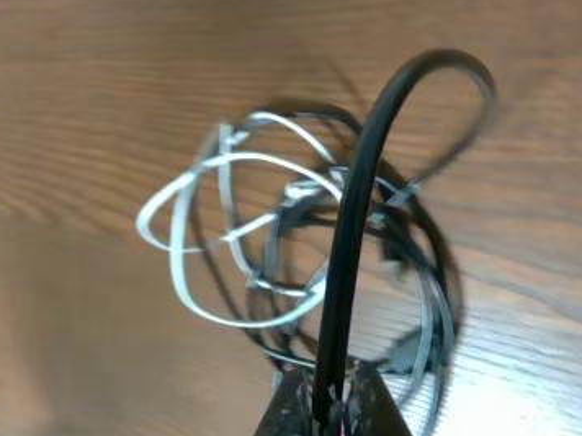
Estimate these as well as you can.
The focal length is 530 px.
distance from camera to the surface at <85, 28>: 44.7 cm
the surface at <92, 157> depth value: 45.2 cm
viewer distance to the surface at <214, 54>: 36.7 cm
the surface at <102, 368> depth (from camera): 46.4 cm
